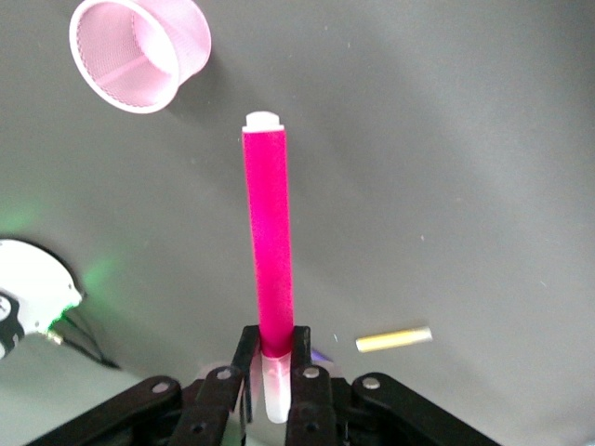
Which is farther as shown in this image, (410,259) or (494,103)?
(410,259)

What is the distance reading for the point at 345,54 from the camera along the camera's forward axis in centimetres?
35.5

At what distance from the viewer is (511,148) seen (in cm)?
39.1

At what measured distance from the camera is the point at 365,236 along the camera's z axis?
49.6cm

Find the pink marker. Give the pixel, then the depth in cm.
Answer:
(268, 242), 12.9 cm

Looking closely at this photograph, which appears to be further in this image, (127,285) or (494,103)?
(127,285)

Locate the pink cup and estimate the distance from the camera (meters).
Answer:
(139,51), 0.371 meters

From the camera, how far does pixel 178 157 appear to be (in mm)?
457

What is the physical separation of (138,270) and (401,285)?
0.434 meters

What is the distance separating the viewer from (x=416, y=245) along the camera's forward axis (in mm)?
495

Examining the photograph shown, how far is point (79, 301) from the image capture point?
0.662 meters

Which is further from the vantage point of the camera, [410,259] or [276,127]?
[410,259]

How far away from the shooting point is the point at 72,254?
607mm

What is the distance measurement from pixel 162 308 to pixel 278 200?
62.3 cm

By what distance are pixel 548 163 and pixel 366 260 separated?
25.1cm

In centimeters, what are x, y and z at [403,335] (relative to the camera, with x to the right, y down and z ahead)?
(17.6, 18.6, 61.5)

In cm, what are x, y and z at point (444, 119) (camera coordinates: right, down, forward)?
(15.4, -11.5, 38.1)

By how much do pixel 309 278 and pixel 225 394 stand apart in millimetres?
459

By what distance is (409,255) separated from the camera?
19.92 inches
